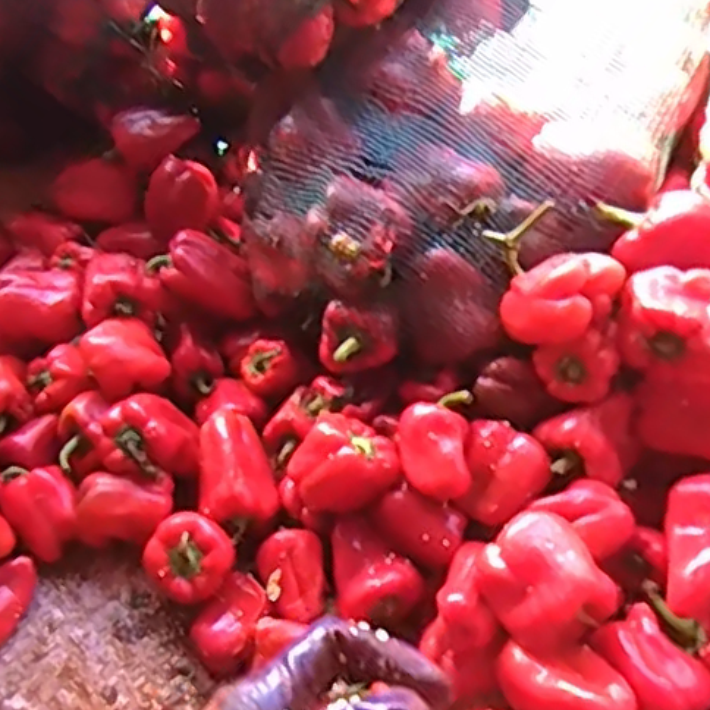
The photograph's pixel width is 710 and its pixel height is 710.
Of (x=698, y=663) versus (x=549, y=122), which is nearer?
(x=698, y=663)

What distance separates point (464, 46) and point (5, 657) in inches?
31.92

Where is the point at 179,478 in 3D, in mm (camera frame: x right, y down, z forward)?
(-192, 134, 873)

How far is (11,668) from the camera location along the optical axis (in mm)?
790

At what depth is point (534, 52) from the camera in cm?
95.6

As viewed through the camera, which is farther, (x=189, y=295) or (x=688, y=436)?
(x=189, y=295)

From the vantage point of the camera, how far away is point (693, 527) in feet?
2.652

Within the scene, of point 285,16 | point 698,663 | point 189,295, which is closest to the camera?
point 698,663

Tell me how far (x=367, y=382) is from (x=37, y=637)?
0.444 m

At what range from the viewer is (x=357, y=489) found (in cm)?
83.0

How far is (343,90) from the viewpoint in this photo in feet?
3.255

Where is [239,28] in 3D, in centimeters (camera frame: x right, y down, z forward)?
(-13.0, -36.0, 89.5)

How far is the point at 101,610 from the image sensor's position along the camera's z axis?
2.772 feet

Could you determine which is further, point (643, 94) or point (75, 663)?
point (643, 94)

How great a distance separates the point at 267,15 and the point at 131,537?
1.891ft

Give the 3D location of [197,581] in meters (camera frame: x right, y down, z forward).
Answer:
(-0.160, 0.225, 0.810)

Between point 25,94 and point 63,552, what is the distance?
0.685m

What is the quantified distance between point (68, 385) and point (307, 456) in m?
0.302

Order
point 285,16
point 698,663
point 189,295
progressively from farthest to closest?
1. point 189,295
2. point 285,16
3. point 698,663

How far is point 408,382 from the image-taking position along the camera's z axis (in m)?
0.908

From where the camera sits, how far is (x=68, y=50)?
3.586 ft

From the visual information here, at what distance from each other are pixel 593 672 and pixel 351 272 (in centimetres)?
42.0

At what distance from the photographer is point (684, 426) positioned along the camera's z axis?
843mm
